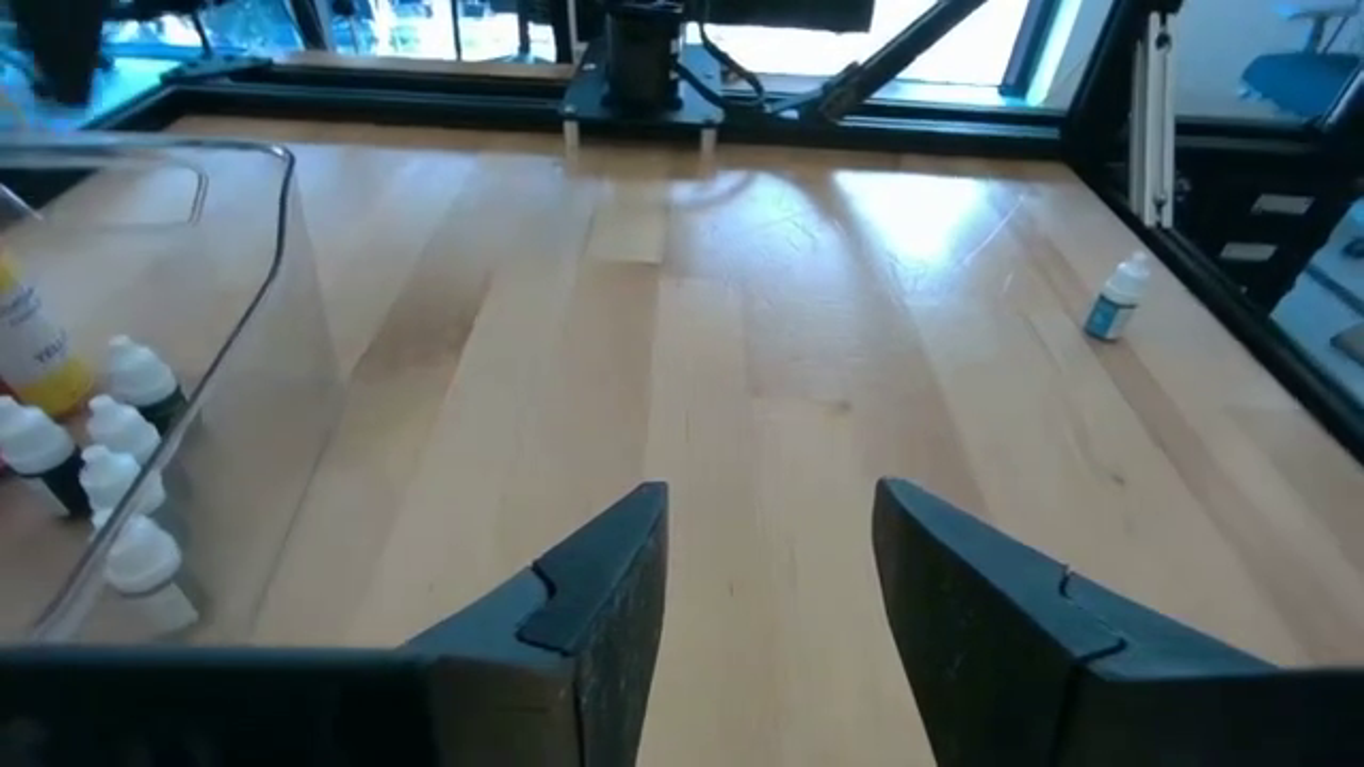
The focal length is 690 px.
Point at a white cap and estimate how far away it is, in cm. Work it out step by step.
Position in the image: (35, 439)
Opposite edges: (37, 408), (37, 474)
Apparent span = 474 - 408 = 66 px
Real span: about 2.3 cm
Distance = focal length * real span / apparent span = 690 * 2.3 / 66 = 24.0 cm
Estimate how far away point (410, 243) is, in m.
0.411
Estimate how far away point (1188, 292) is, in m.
0.418
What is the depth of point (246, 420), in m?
0.229
